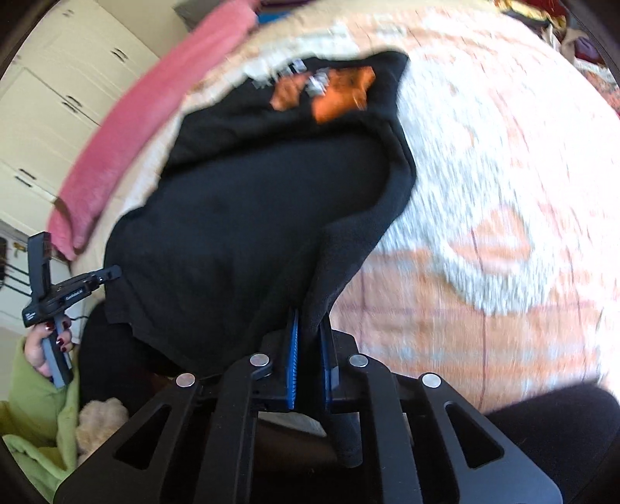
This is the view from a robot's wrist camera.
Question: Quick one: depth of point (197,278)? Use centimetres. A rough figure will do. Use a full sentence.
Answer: Relative to the camera, point (197,278) sits at a depth of 21 centimetres.

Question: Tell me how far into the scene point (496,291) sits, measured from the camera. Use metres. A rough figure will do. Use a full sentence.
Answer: Point (496,291) has a depth from the camera of 0.12 metres.

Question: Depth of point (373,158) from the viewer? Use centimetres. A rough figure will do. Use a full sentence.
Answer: In camera coordinates, point (373,158) has a depth of 18 centimetres.

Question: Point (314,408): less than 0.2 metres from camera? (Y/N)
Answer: Y

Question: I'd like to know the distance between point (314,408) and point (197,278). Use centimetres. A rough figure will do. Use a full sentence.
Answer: The actual distance between point (314,408) and point (197,278) is close to 16 centimetres.

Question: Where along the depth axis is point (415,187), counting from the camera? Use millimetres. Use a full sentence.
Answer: The distance from the camera to point (415,187) is 163 millimetres.

